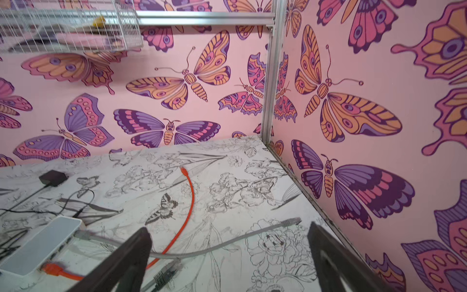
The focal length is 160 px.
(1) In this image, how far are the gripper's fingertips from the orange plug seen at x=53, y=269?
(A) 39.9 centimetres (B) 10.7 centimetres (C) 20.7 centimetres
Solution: (A) 39.9 centimetres
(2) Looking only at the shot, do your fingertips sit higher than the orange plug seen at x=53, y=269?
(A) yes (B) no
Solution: (A) yes
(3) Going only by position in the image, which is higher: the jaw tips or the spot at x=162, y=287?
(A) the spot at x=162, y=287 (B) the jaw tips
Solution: (B) the jaw tips
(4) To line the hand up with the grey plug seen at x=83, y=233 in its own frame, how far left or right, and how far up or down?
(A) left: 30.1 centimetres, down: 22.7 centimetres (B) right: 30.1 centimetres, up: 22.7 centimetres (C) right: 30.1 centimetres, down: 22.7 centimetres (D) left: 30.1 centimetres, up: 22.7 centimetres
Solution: (A) left: 30.1 centimetres, down: 22.7 centimetres
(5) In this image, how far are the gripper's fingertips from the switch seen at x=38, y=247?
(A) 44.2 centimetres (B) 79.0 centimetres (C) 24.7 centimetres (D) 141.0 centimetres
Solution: (A) 44.2 centimetres
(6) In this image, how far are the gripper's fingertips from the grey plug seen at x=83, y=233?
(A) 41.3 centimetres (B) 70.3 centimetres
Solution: (A) 41.3 centimetres
